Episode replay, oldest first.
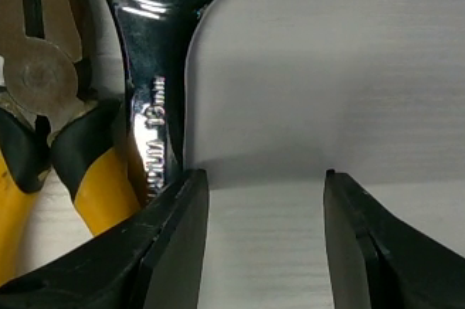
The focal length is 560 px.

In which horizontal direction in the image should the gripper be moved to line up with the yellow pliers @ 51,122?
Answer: left
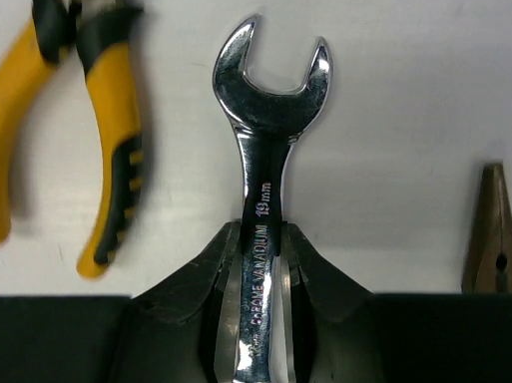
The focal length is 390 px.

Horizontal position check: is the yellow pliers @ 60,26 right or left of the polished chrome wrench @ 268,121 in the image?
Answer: left
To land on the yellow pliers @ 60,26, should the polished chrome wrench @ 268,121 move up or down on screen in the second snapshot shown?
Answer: up
